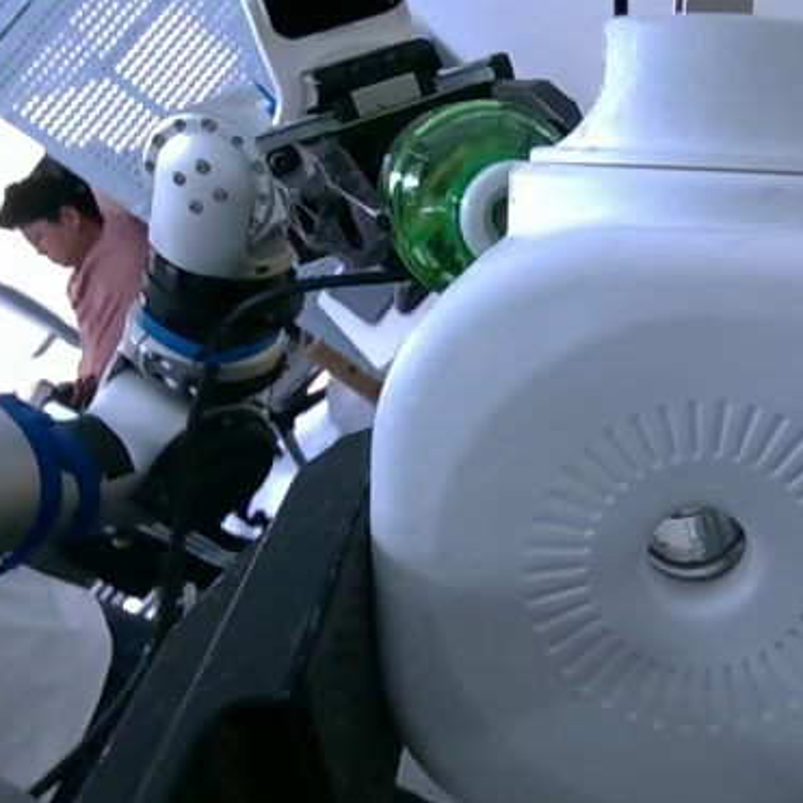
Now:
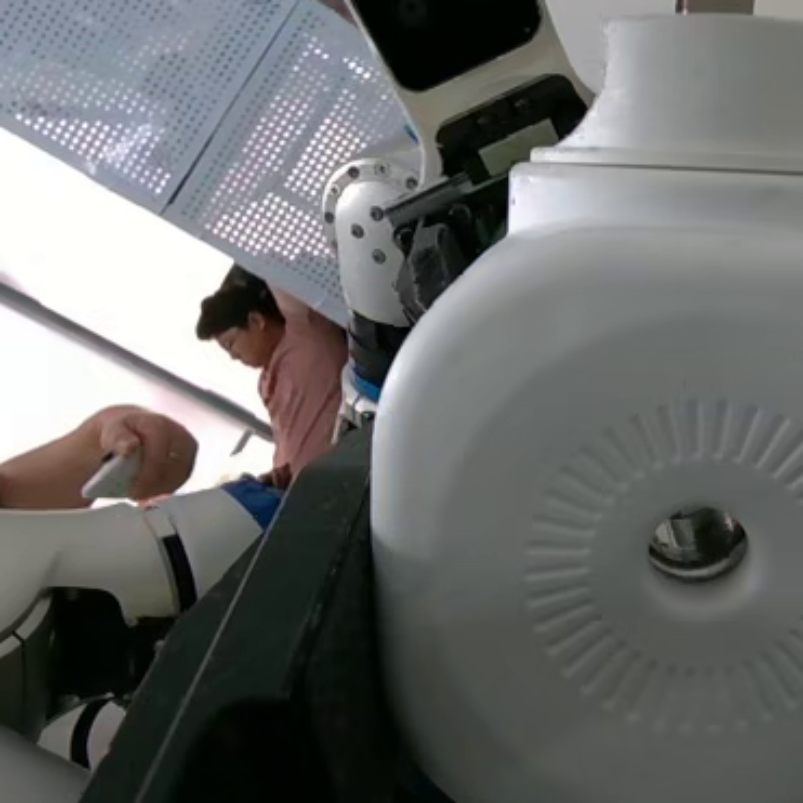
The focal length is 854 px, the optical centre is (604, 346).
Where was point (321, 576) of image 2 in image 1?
on the gripper
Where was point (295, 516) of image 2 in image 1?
on the gripper
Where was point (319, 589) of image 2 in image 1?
on the gripper
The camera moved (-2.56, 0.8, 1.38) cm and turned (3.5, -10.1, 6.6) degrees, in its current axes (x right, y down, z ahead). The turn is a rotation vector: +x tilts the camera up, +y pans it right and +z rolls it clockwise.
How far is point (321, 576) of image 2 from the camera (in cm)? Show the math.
In image 1: it moves with the camera, so can't triangulate
Depth ≈ 6.7 cm
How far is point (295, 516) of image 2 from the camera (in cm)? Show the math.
In image 1: it moves with the camera, so can't triangulate
Depth ≈ 7.5 cm
